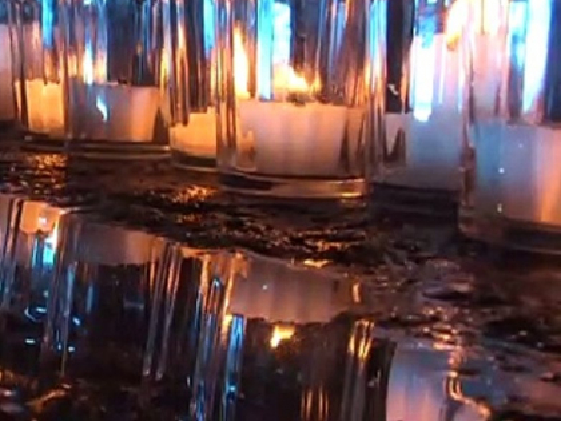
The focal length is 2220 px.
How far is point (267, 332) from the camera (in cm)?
71.3
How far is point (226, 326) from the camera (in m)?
0.73
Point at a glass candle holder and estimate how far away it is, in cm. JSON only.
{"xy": [416, 67], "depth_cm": 82.0}
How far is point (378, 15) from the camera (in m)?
0.82
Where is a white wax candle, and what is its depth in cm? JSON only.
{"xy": [297, 136], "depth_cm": 83.7}
